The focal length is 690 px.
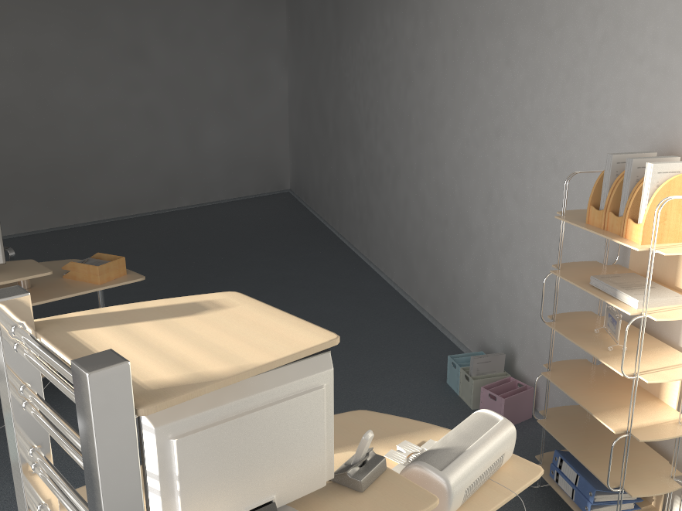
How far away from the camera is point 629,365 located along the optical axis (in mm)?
2692

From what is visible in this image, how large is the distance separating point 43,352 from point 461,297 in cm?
390

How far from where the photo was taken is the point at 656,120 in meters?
2.92

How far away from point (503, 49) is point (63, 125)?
5949 mm

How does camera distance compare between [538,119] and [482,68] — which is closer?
[538,119]

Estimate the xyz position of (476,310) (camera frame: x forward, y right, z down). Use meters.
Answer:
(4.73, 0.94, 0.38)

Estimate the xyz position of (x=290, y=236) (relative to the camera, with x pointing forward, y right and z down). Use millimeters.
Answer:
(8045, -594, -218)

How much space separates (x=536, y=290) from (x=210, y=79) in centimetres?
672

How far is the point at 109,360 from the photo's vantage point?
45.0 inches

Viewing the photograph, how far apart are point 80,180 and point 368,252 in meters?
3.89

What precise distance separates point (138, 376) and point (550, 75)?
3.04 metres

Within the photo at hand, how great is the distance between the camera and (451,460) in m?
2.07

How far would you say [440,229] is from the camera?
5.23m

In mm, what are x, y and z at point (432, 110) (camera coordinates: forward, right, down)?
(5193, 694, -1095)

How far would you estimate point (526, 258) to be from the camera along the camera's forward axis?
405cm

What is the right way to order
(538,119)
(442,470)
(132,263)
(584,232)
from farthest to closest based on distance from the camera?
(132,263) → (538,119) → (584,232) → (442,470)

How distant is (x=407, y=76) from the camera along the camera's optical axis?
221 inches

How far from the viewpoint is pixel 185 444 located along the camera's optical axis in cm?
153

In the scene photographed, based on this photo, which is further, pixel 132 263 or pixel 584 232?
pixel 132 263

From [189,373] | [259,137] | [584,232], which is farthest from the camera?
[259,137]

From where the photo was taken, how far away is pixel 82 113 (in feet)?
27.3

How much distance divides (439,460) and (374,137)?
15.9ft

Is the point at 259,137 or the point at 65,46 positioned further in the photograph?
the point at 259,137
